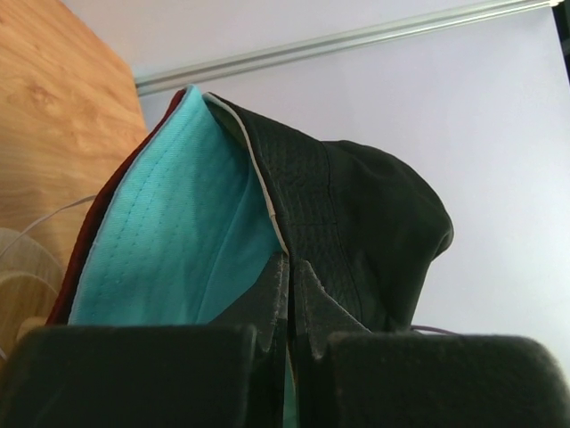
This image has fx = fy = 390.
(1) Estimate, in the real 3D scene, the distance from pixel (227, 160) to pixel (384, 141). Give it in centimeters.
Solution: The actual distance between pixel (227, 160) and pixel (384, 141) is close to 73.4 cm.
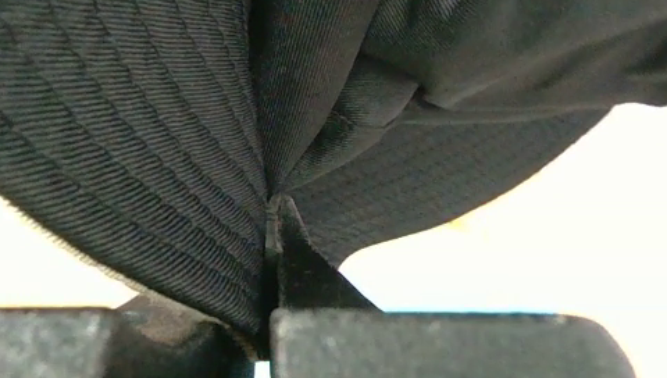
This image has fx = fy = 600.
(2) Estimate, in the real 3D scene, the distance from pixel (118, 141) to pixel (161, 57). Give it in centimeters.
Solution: The actual distance between pixel (118, 141) and pixel (161, 57) is close to 1.6 cm.
